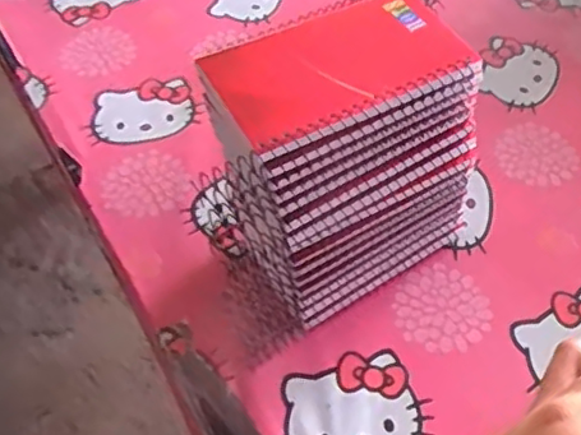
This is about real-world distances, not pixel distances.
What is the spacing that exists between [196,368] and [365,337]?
0.107 metres

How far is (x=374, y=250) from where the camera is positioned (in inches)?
18.34

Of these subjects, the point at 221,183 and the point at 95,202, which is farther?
the point at 95,202

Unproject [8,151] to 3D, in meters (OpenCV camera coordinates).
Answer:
(-0.565, -0.142, 1.645)

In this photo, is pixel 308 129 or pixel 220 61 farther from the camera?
pixel 220 61

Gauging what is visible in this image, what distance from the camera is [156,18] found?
71.2 centimetres

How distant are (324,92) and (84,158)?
30.2 centimetres

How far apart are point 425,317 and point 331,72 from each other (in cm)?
19.0

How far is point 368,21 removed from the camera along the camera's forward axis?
1.330 feet

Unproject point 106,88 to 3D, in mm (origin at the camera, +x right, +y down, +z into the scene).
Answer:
(-152, -111, 659)

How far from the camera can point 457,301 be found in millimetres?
487

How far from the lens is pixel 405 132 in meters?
0.397

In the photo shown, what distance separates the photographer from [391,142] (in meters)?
0.398

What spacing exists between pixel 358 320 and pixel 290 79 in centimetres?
18.2

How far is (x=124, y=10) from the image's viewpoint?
0.732 meters

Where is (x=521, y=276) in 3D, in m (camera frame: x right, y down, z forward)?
(0.159, 0.041, 0.489)

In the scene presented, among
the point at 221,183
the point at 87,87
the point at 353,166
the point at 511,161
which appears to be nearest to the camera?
the point at 221,183

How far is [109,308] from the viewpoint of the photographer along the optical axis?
157.1 cm

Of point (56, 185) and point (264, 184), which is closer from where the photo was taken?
point (264, 184)

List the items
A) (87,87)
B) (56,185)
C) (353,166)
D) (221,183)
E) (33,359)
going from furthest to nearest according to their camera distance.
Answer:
(56,185)
(33,359)
(87,87)
(353,166)
(221,183)

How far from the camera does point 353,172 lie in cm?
40.1

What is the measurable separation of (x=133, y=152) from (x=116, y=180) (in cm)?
3.3

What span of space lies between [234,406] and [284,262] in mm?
103
